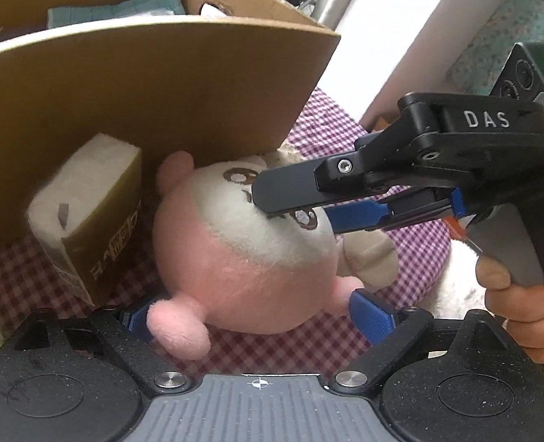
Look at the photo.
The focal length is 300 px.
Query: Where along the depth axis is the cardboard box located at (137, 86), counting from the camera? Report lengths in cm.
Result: Looks like 11.9 centimeters.
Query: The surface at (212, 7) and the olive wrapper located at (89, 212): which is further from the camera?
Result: It's the surface at (212, 7).
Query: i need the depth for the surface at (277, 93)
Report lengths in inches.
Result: Roughly 7.5 inches from the viewpoint.
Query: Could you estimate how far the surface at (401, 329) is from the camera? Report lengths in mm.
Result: 85 millimeters.
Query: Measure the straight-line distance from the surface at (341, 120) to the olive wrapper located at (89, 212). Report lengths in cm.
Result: Around 31.3 centimeters, point to point.
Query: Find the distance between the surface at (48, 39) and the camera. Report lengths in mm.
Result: Looks like 71 millimeters.
